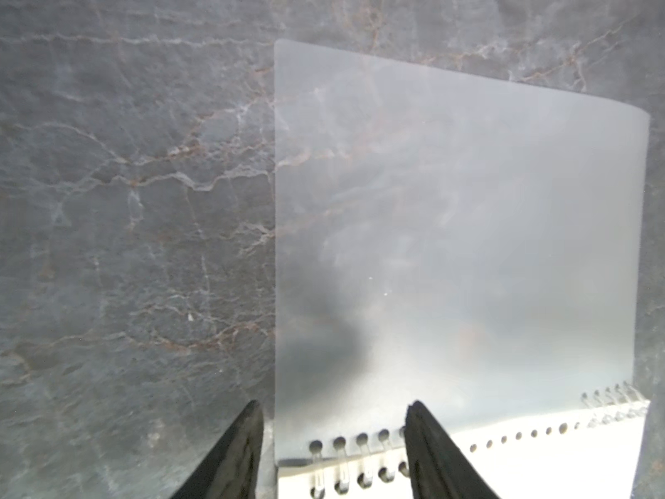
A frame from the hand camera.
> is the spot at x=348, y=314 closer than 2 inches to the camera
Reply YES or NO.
NO
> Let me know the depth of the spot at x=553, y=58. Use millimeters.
Approx. 136 millimeters
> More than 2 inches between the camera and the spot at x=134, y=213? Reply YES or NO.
YES
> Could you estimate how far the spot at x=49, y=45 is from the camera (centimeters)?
Approx. 9 centimeters
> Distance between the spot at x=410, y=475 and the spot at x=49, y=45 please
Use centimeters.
Approx. 17 centimeters
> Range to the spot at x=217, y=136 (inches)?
Approx. 4 inches
